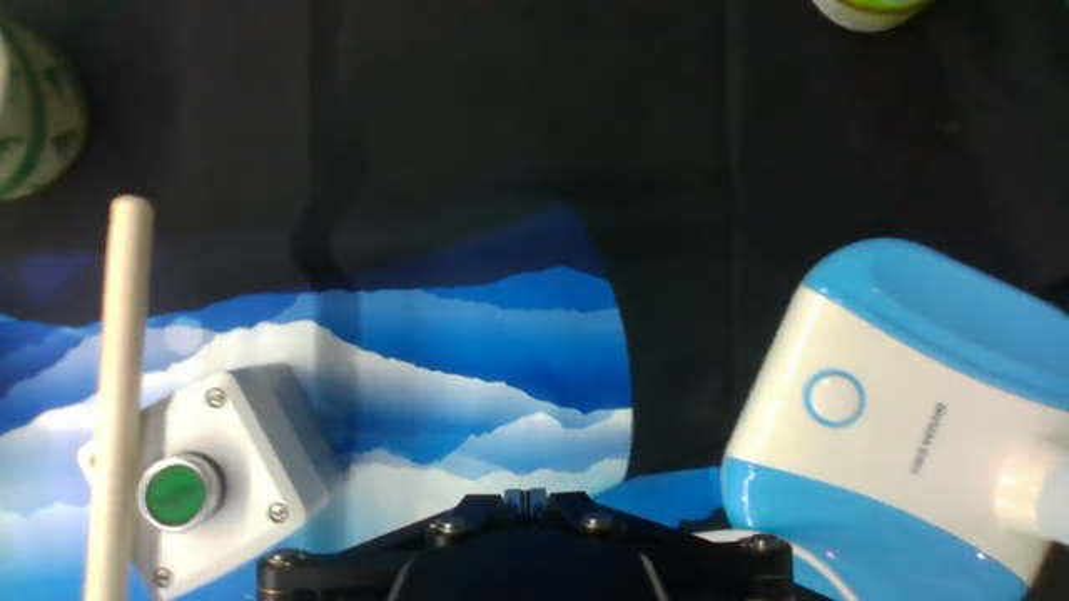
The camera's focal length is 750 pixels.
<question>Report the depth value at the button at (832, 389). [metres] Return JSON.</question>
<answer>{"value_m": 0.302}</answer>
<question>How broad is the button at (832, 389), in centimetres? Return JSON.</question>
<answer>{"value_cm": 2.3}</answer>
